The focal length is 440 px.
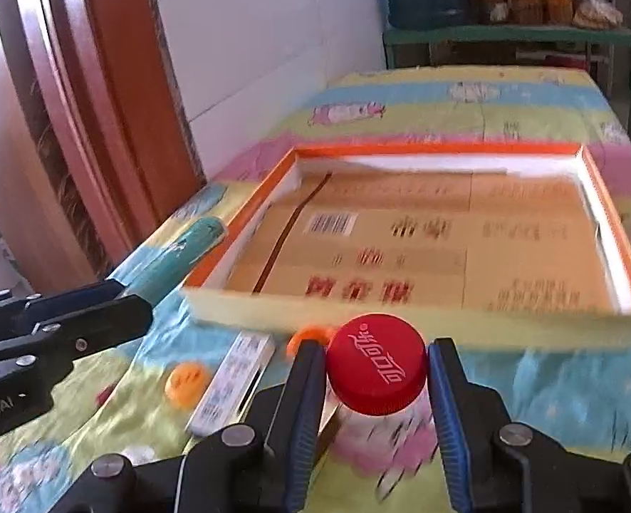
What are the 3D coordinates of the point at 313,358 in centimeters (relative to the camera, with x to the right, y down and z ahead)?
(-0.1, 2.6, 10.9)

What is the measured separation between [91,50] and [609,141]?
58.1 cm

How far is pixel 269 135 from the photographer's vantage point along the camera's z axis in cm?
61.7

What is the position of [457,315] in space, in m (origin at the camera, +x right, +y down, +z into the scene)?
(0.077, 0.033, 0.227)

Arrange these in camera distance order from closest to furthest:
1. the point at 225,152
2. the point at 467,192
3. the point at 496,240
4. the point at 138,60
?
1. the point at 496,240
2. the point at 467,192
3. the point at 138,60
4. the point at 225,152

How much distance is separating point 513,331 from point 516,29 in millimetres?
1181

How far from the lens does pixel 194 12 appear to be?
461 mm

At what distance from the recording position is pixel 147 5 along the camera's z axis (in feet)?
1.29

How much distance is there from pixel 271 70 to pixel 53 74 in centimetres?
35.2

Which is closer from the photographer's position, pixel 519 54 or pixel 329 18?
pixel 329 18

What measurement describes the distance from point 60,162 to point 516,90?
689 millimetres

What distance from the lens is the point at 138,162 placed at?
1.429ft

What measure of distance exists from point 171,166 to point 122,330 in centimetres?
34.9

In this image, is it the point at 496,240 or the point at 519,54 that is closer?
the point at 496,240

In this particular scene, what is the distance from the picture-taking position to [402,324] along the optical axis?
0.410 feet

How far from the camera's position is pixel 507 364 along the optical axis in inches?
8.84

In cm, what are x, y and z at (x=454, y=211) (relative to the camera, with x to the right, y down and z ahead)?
(11.5, -3.7, 35.0)

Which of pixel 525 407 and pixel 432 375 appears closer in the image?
pixel 432 375

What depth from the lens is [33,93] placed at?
45.3cm

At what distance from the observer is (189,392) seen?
0.25 metres

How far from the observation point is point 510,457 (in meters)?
0.07

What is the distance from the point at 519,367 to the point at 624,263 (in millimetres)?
102

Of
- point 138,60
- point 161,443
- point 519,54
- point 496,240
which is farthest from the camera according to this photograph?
point 519,54
